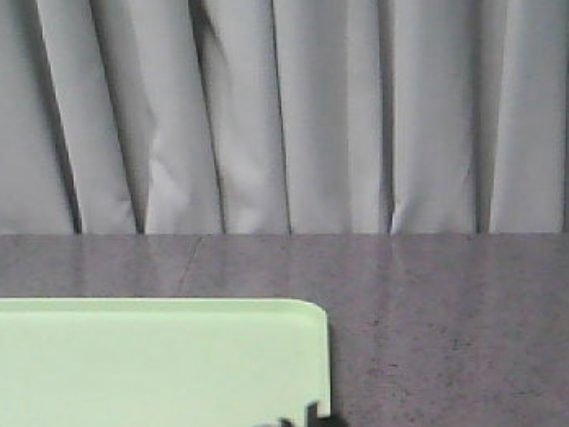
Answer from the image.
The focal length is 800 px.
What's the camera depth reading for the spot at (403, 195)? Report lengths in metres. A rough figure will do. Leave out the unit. 0.83
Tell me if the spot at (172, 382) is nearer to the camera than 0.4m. No.
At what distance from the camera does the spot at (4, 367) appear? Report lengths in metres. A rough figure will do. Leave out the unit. 0.55
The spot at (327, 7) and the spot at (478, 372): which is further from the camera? spot at (327, 7)
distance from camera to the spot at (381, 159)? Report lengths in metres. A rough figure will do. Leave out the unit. 0.82
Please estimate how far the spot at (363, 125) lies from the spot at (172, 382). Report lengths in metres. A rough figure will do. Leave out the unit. 0.38
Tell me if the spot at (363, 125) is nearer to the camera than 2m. Yes.
